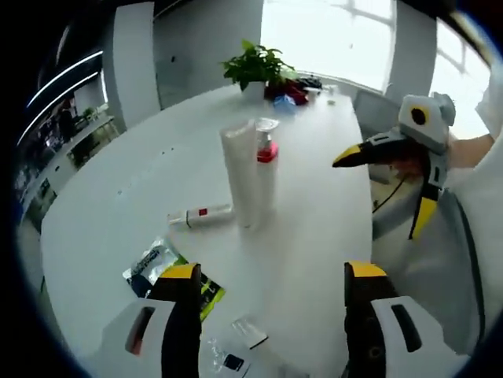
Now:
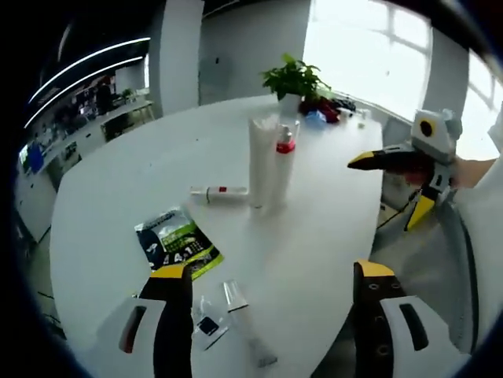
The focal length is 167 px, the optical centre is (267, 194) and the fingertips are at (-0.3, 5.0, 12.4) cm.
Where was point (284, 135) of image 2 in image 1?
[263, 140]
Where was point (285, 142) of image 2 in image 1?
[266, 149]
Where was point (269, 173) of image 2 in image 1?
[253, 188]
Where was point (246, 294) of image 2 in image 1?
[259, 325]
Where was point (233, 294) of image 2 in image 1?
[250, 331]
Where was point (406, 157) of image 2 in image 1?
[395, 146]
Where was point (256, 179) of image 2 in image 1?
[240, 197]
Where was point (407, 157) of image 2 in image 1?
[396, 146]
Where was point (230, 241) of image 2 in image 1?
[227, 271]
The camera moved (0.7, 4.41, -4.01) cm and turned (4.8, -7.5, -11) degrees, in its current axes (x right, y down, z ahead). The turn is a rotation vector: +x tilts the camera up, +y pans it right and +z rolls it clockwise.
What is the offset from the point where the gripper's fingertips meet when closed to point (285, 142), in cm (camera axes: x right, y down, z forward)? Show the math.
In image 1: (266, 149)
Lens distortion: small
Without the rotation = (266, 149) rotated by (-4.8, 7.5, 11) degrees = (295, 166)
Parallax in y = 166 - 142 = 24 px
Pixels from centre = 166 - 194 = -28 px
Depth = (focal length * move down - pixels from centre * move ahead) / parallax = (167 * 4.41 - (-28) * (-4.01)) / 24 = (736.47 - 112.28) / 24 = 624.19 / 24 = 26.0 cm
Right of the camera ~ 2.9 cm
Down from the camera ~ -8.3 cm
Offset = (right, down, depth) - fingertips = (2.9, -8.3, 26.0) - (-0.3, 5.0, 12.4) = (3.2, -13.3, 13.6) cm
Would the fingertips close on that exact spot? no
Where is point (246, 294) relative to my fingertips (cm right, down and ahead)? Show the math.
In image 1: (259, 325)
Lens distortion: too large to triangulate
Estimated depth ~ 20.1 cm
Right of the camera ~ -3.0 cm
Down from the camera ~ 13.9 cm
Offset = (right, down, depth) - fingertips = (-3.0, 13.9, 20.1) - (-0.3, 5.0, 12.4) = (-2.7, 8.9, 7.7) cm
Would the fingertips close on that exact spot? no
